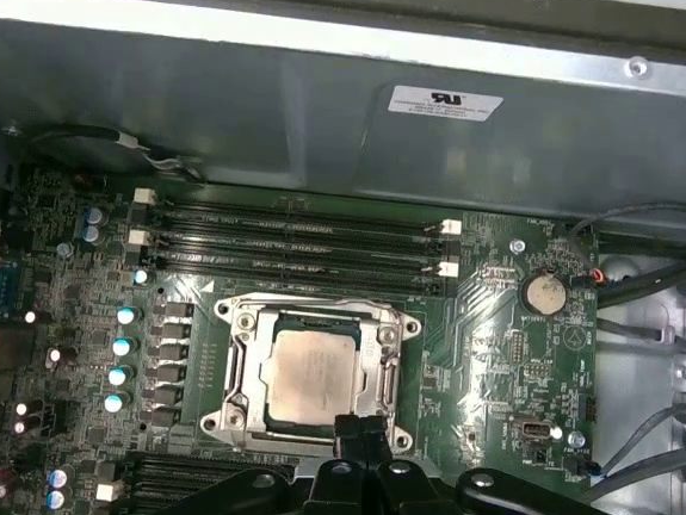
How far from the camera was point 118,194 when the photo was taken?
23.7cm

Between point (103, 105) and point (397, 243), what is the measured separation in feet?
0.471

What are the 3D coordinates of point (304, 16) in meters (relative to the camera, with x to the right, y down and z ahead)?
(-0.008, -0.049, 0.094)

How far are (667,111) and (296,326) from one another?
0.167 metres

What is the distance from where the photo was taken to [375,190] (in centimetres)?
23.5

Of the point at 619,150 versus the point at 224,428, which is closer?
the point at 619,150

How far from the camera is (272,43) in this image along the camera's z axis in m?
0.093

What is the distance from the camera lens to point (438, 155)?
0.179m

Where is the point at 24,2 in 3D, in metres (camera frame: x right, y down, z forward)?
(-0.063, -0.051, 0.091)

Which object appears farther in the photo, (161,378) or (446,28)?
(161,378)

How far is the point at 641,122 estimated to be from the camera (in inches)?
5.23

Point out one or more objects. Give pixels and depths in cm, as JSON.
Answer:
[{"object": "coin battery", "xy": [542, 291], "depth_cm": 24.0}, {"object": "grey case wall", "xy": [308, 97], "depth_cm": 14.0}, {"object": "cpu cover", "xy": [245, 370], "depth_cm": 22.6}]

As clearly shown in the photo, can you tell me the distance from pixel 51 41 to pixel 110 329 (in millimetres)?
146

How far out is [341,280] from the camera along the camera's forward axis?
0.777ft

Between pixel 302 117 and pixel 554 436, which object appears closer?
pixel 302 117

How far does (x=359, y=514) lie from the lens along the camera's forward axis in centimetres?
9.0

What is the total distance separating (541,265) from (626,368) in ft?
0.256

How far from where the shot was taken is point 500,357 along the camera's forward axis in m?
0.241
